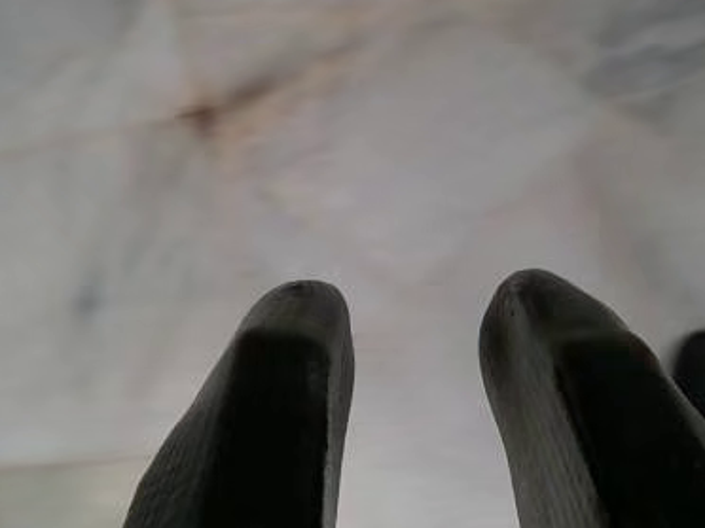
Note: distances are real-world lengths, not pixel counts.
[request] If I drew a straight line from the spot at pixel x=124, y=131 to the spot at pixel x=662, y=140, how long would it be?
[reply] about 20.7 inches
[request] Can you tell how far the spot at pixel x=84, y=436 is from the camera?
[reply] about 31.5 inches
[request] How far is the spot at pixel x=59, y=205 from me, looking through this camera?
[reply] about 32.1 inches
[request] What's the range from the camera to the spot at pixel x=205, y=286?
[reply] about 30.2 inches
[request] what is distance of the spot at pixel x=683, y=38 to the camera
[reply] about 26.4 inches
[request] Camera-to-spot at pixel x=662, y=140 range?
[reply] about 25.4 inches
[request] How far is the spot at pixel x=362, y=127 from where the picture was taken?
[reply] about 29.4 inches
